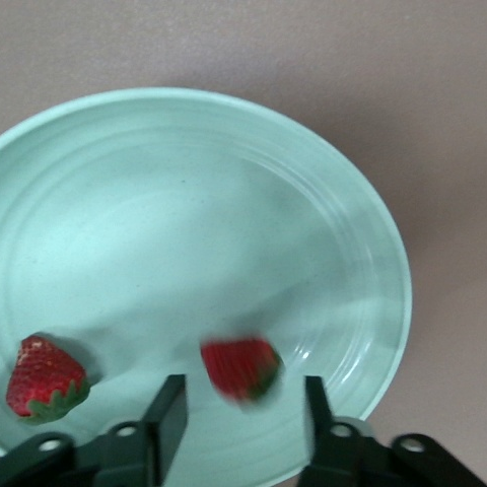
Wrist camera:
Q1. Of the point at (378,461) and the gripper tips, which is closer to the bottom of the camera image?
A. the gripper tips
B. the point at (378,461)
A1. B

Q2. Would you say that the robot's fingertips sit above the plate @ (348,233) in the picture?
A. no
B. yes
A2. A

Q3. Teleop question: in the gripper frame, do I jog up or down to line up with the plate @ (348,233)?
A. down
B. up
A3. B

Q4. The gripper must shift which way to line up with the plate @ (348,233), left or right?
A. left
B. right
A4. B

